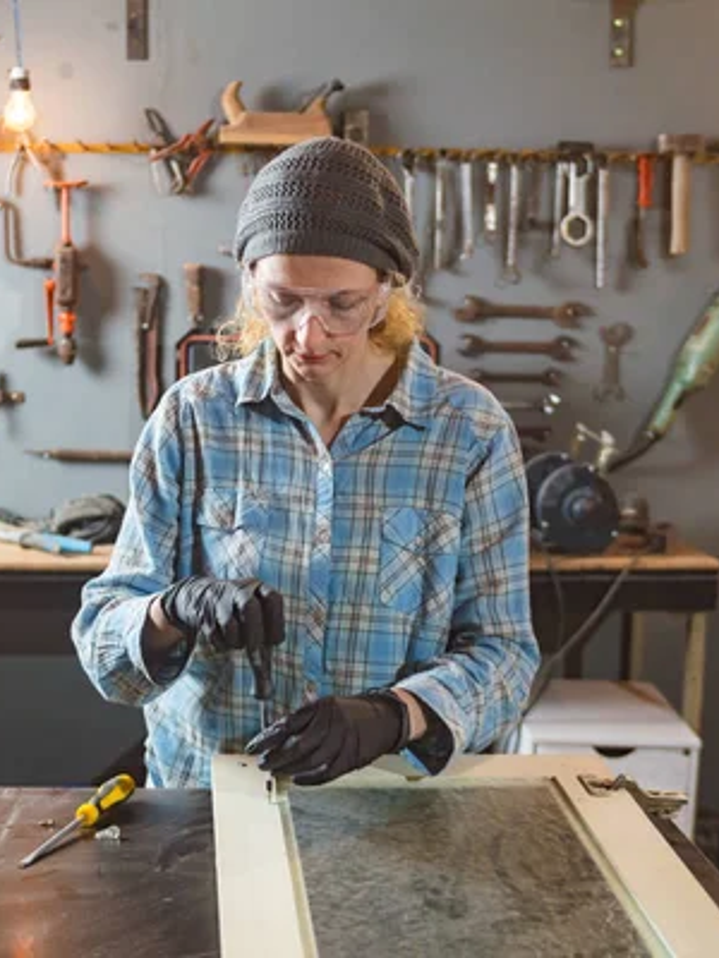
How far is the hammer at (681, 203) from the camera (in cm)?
315.4
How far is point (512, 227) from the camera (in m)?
3.184
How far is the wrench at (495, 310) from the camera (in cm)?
323.6
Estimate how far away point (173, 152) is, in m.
3.164
